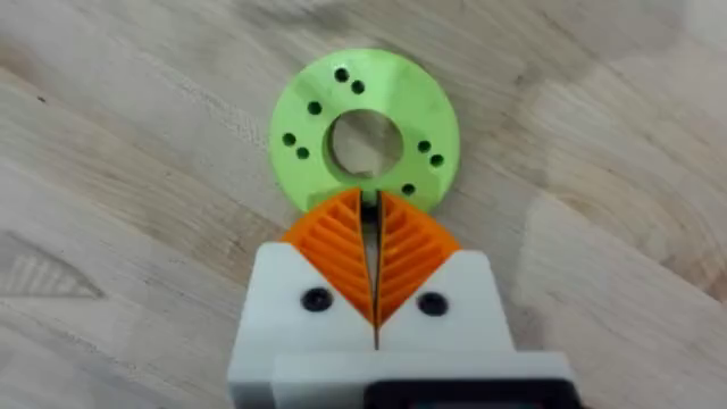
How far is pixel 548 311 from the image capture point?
237mm

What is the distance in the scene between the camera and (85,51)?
21.1cm

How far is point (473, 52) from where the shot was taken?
0.202 meters

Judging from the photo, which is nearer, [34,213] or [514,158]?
[514,158]

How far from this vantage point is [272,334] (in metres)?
0.130

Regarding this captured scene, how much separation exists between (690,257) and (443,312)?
0.564 feet

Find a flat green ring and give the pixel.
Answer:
(364, 97)

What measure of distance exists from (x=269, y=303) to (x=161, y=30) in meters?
0.153

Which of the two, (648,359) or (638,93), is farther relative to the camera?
(648,359)

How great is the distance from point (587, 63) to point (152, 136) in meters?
0.224

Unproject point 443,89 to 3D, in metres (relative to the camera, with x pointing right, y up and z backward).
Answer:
(0.038, 0.055, -0.207)

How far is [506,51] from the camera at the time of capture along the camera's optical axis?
0.660 feet

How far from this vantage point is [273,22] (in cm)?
20.3

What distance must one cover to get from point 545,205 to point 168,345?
0.236m

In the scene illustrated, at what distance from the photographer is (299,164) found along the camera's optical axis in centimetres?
19.6

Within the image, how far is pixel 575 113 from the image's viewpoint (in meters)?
0.207

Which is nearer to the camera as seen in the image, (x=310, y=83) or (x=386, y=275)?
(x=386, y=275)

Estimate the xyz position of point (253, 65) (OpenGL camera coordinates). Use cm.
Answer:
(-5.7, 6.7, -20.9)
